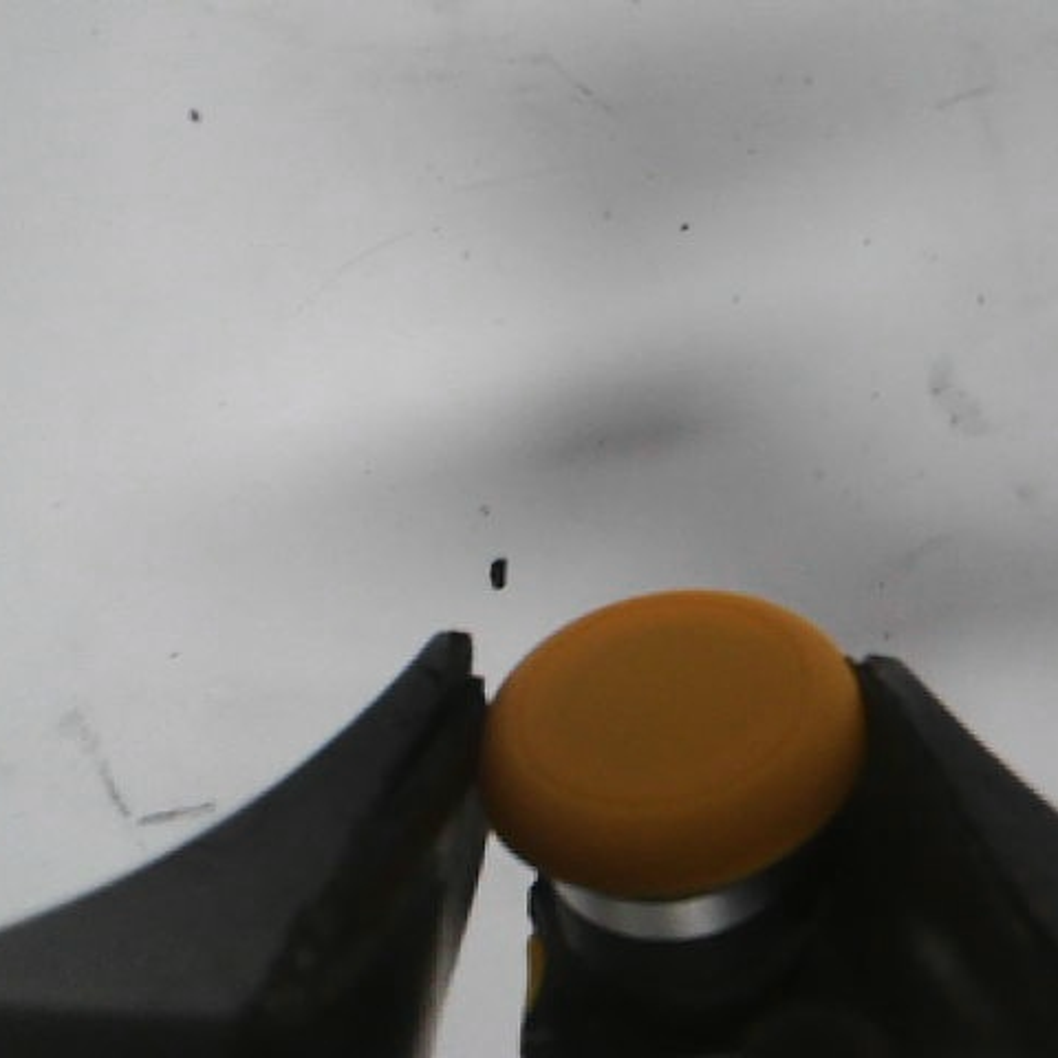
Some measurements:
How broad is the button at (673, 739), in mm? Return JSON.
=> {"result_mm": 37}
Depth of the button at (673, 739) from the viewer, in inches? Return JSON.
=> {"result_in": 4.0}
